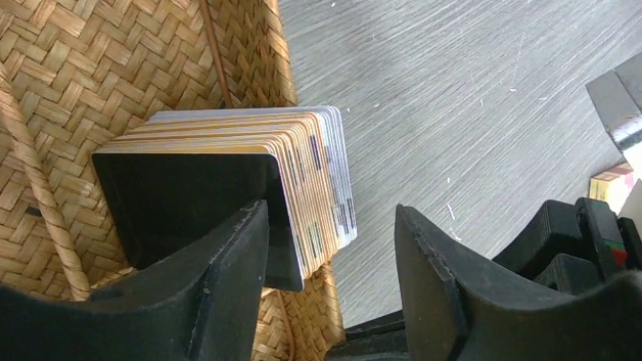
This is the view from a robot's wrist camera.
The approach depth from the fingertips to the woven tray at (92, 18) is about 6.8 cm.
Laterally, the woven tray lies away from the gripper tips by 9.1 cm left.
